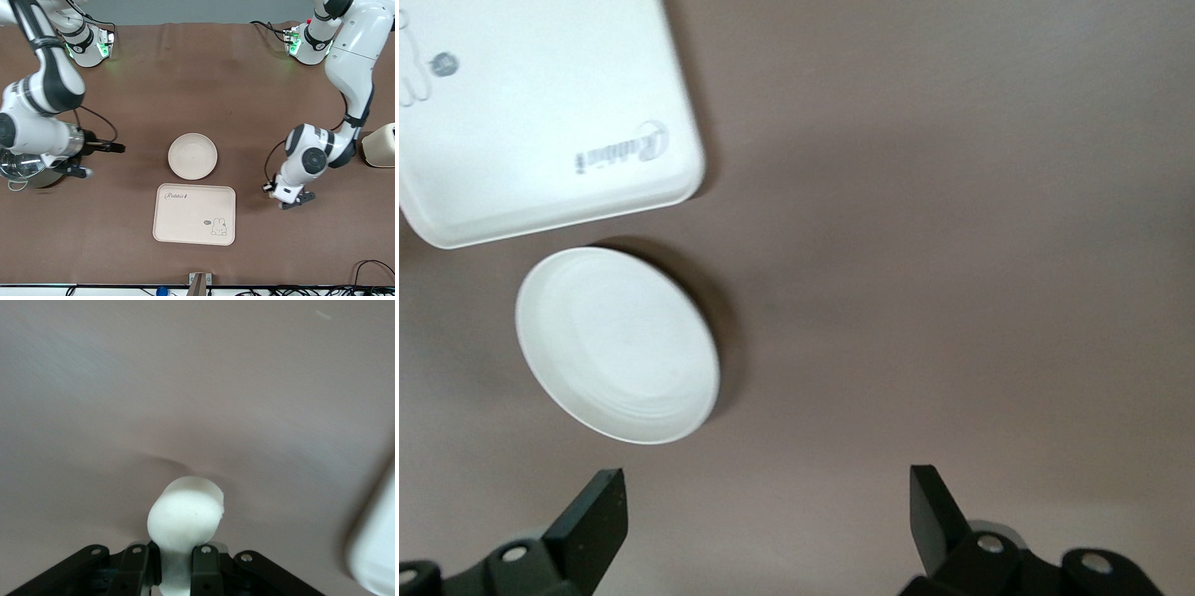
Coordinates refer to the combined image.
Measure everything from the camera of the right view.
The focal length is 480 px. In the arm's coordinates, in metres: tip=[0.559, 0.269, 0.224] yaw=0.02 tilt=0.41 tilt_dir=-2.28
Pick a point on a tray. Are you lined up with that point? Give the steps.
Tray: at (534, 123)
Where the gripper would land: (864, 264)
Error right in the picture ≈ -0.265 m
Error up in the picture ≈ 0.098 m
Picture right, in the arm's axes = (cos(yaw), sin(yaw)) = (cos(0.02), sin(0.02)) = (1.000, 0.020)
Picture up, in the arm's axes = (-sin(yaw), cos(yaw)) = (-0.020, 1.000)
Move = error right × picture right + error up × picture up = -0.265 × (1.000, 0.020) + 0.098 × (-0.020, 1.000) = (-0.267, 0.093) m
Goal = tip + move = (0.559, 0.269) + (-0.267, 0.093) = (0.292, 0.362) m
Length of the move = √((-0.267)² + 0.093²) = 0.283 m
Lined up (within 0.02 m)? 0.283 ≥ 0.02, so no
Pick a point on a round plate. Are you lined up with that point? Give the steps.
Round plate: at (617, 345)
Where the gripper would land: (864, 264)
Error right in the picture ≈ -0.227 m
Error up in the picture ≈ -0.097 m
Picture right, in the arm's axes = (cos(yaw), sin(yaw)) = (cos(0.02), sin(0.02)) = (1.000, 0.020)
Picture up, in the arm's axes = (-sin(yaw), cos(yaw)) = (-0.020, 1.000)
Move = error right × picture right + error up × picture up = -0.227 × (1.000, 0.020) + (-0.097) × (-0.020, 1.000) = (-0.225, -0.102) m
Goal = tip + move = (0.559, 0.269) + (-0.225, -0.102) = (0.334, 0.167) m
Length of the move = √((-0.225)² + (-0.102)²) = 0.247 m
Lined up (within 0.02 m)? 0.247 ≥ 0.02, so no
